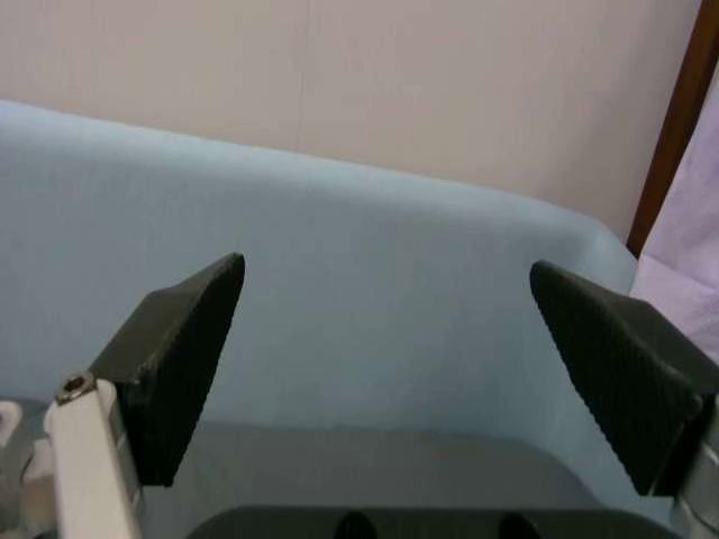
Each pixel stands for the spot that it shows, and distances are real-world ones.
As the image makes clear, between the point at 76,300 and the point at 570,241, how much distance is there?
2.600 ft

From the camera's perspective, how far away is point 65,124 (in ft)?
1.700

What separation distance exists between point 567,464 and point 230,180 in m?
0.699

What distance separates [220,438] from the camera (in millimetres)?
567

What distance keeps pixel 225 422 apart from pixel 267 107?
1.397 ft

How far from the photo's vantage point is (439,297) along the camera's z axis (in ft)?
2.029

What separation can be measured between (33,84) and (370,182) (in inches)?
22.89

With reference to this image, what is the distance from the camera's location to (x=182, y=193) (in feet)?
1.738

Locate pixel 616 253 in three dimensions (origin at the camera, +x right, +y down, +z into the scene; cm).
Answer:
(44.6, -2.3, 61.7)

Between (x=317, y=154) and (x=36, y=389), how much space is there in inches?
21.03

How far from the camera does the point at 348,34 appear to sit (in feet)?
2.153

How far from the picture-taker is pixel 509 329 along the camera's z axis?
2.136 ft

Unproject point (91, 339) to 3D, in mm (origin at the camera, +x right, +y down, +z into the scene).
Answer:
(-403, 78, 549)

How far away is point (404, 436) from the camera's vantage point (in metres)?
0.654

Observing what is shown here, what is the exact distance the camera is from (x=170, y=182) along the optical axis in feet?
1.721

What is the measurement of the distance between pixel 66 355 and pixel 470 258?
644 mm

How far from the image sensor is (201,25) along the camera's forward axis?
624mm

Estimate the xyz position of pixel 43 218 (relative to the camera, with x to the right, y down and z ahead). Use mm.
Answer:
(-441, -56, 508)
